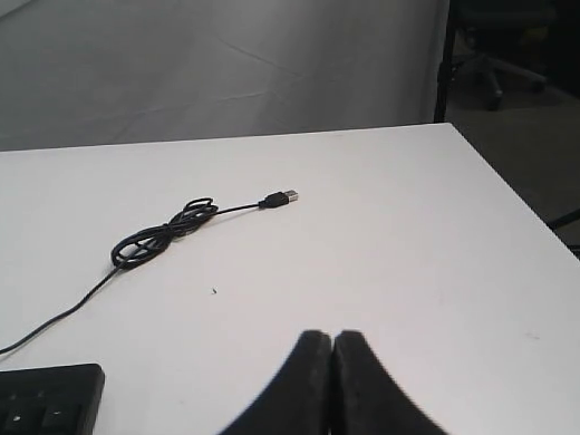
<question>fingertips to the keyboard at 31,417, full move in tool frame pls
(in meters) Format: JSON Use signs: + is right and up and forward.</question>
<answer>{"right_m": -0.155, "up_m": -0.114, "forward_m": 0.144}</answer>
